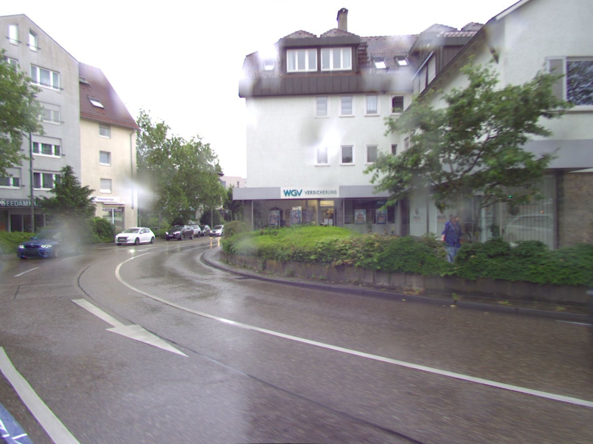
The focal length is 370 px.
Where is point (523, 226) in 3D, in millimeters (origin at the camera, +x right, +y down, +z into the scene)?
(6893, 144, 11514)

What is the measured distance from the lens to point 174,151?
44786mm

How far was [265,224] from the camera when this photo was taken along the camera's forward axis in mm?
22105

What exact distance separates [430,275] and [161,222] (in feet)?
125

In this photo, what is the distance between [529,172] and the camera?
7.06 metres

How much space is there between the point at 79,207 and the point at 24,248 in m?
9.75

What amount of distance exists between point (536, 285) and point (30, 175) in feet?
95.0

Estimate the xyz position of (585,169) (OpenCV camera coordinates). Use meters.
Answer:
(7.16, -1.26, 9.45)

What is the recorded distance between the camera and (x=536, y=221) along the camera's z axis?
11.1 meters

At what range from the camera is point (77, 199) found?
90.0ft

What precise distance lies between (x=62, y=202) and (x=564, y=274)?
29224 mm

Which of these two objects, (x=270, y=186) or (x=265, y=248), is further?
(x=270, y=186)

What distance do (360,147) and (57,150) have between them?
81.7 ft

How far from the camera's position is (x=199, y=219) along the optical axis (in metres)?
63.9

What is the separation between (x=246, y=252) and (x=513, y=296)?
355 inches

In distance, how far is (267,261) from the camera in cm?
1231

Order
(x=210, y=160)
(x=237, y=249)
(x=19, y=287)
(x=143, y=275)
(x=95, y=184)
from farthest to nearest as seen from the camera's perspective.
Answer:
(x=210, y=160) > (x=95, y=184) > (x=237, y=249) > (x=143, y=275) > (x=19, y=287)

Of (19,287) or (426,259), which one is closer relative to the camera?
(426,259)

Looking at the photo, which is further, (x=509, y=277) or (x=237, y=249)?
(x=237, y=249)

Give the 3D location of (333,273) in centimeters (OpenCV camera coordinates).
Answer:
(97, 132, 978)

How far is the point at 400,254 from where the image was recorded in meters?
8.30

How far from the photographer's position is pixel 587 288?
6.25 m

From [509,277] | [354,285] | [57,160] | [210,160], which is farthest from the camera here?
[210,160]
